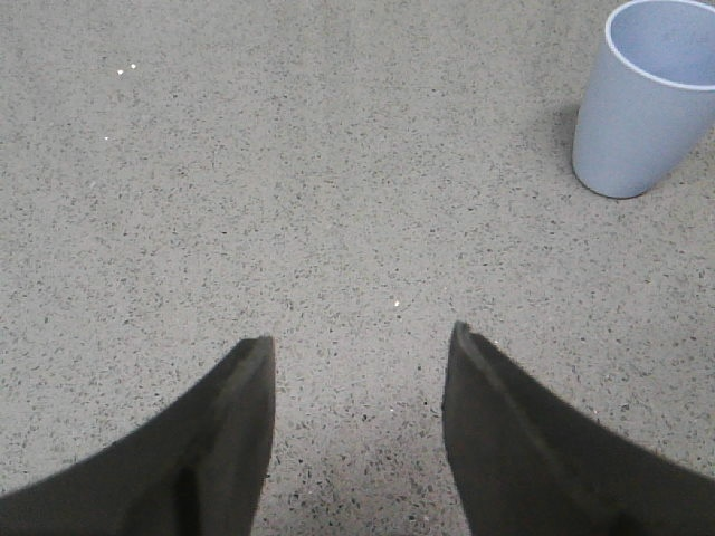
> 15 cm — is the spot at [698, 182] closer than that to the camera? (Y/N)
N.
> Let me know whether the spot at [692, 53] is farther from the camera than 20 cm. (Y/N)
Y.
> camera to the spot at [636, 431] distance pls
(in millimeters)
285 mm, roughly.
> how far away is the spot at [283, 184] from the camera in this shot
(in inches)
About 15.1 in.
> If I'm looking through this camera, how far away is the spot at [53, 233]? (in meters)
It's roughly 0.364 m from the lens.
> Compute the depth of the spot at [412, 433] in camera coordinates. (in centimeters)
About 28.7 cm.
